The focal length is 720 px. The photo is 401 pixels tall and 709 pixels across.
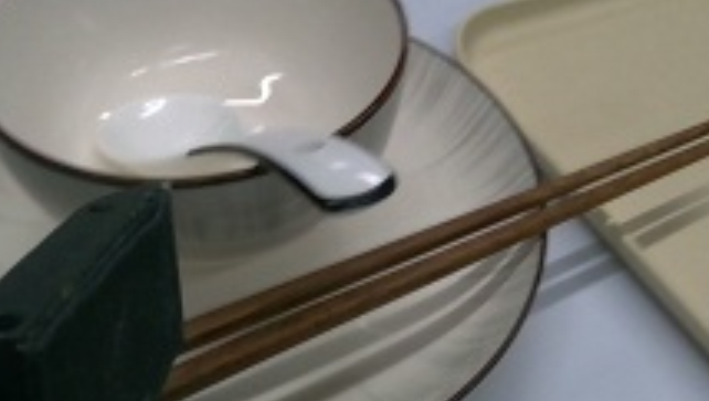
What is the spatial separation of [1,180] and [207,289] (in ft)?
0.236

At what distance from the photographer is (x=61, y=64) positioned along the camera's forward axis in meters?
0.209

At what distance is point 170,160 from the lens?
0.200 meters

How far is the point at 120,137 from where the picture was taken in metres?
0.219

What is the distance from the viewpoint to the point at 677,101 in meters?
0.289

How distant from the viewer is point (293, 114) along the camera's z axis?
9.22 inches

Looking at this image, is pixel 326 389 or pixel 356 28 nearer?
pixel 326 389

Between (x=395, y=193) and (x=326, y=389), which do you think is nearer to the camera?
(x=326, y=389)

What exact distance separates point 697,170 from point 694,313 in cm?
7.2

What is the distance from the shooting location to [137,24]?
0.226m

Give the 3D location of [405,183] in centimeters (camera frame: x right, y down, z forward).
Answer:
(1.8, -0.6, 24.7)

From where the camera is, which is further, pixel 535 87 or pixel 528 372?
pixel 535 87

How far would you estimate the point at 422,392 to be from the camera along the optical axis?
0.604 ft

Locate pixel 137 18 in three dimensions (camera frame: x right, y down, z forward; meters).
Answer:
(-0.068, -0.057, 0.225)

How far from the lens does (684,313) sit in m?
0.214

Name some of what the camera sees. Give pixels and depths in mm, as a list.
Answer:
- white spoon [253, 147]: 153 mm
- cream bowl [187, 34]: 235 mm
- ribbed plate [435, 333]: 206 mm

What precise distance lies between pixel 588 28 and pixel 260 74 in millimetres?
162

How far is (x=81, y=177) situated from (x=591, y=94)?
0.684 ft
